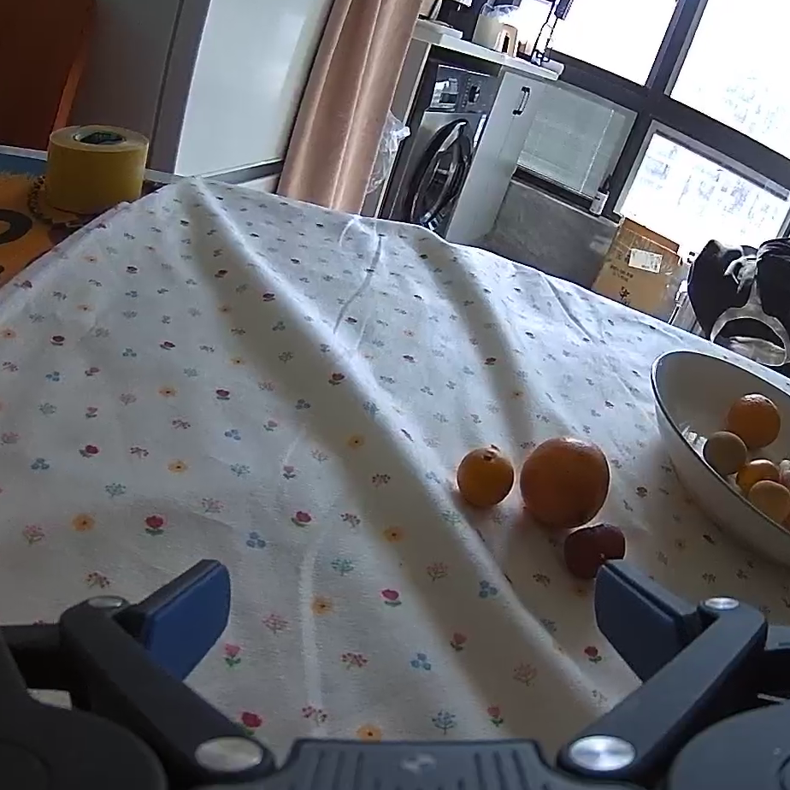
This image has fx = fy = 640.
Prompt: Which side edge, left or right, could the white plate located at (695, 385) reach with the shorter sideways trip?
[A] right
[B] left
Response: [A]

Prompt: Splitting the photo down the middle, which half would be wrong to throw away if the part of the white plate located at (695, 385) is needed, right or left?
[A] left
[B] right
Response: [B]

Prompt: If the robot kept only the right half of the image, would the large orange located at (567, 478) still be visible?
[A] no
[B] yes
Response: [B]

